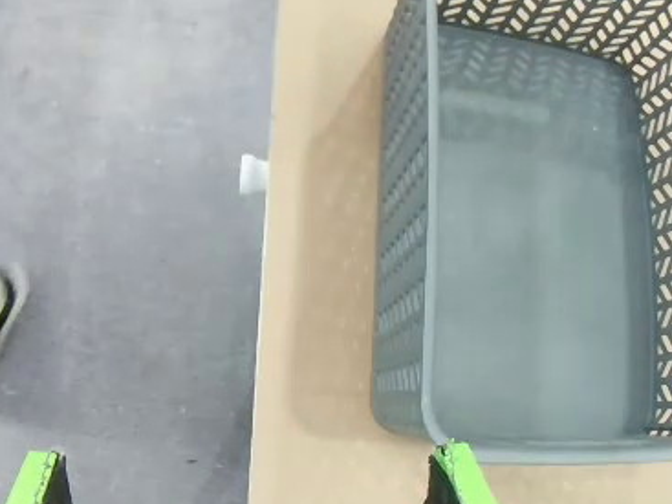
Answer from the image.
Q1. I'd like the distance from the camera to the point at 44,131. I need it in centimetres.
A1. The depth is 126.1 centimetres.

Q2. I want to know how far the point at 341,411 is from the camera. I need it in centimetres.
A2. 37.9 centimetres, roughly.

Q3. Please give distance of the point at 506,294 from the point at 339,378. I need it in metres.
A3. I get 0.119 metres.

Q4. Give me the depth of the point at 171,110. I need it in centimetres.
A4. That's 132.1 centimetres.

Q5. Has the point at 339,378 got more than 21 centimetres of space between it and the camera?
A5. Yes

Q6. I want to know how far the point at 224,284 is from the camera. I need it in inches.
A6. Looks like 49.3 inches.

